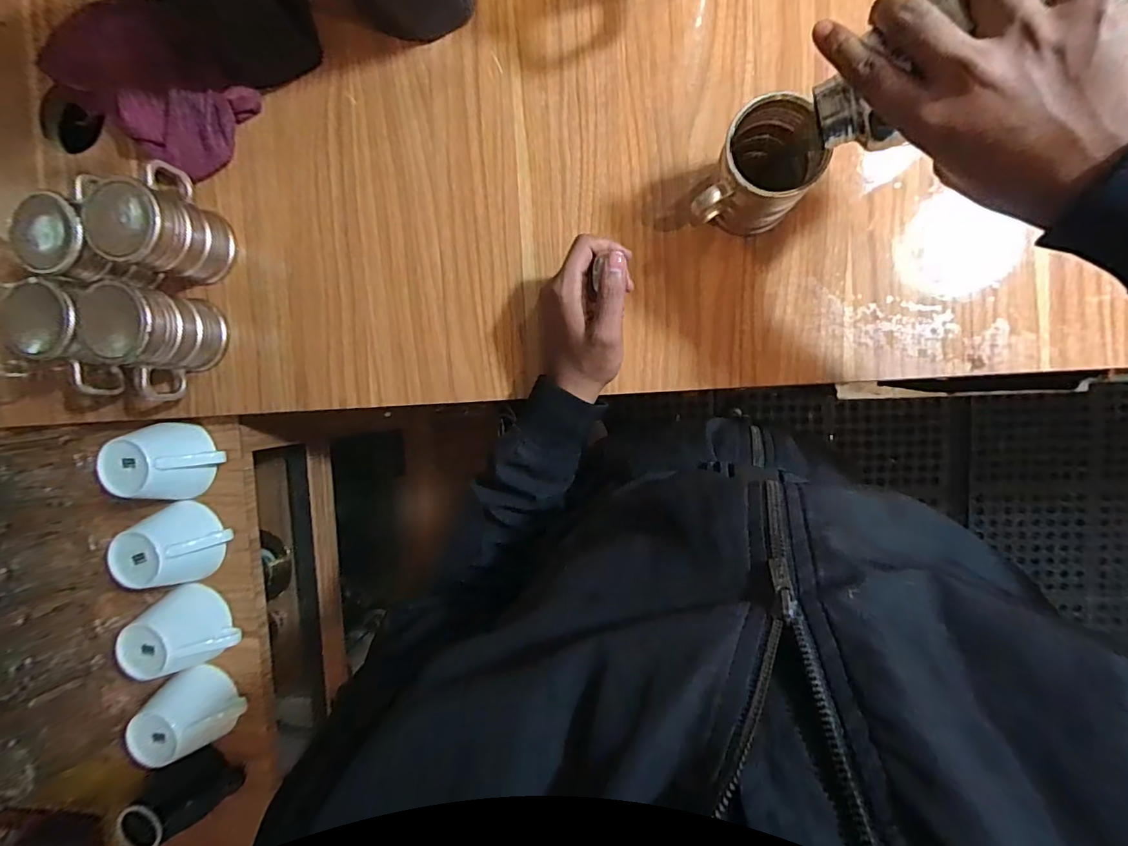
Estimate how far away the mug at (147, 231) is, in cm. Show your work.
Opposite edges: (76, 195), (236, 240)
Real size ~ 15.6 cm
Size in the image = sqrt((236 - 76)**2 + (240 - 195)**2) = 166 px
Focal length ~ 490 px
Distance = focal length * real size / size in the image = 490 * 15.6 / 166 = 46.0 cm
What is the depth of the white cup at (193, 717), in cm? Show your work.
Opposite edges: (126, 749), (235, 684)
Real size ~ 13.7 cm
Size in the image = sqrt((235 - 126)**2 + (749 - 684)**2) = 127 px
Distance = focal length * real size / size in the image = 490 * 13.7 / 127 = 52.9 cm
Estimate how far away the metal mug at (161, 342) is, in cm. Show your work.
Opposite edges: (77, 340), (229, 340)
Real size ~ 14.5 cm
Size in the image = 229 - 77 = 152 px
Distance = focal length * real size / size in the image = 490 * 14.5 / 152 = 46.7 cm
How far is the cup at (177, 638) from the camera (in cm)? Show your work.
Opposite edges: (116, 660), (229, 607)
Real size ~ 13.3 cm
Size in the image = sqrt((229 - 116)**2 + (660 - 607)**2) = 125 px
Distance = focal length * real size / size in the image = 490 * 13.3 / 125 = 52.1 cm
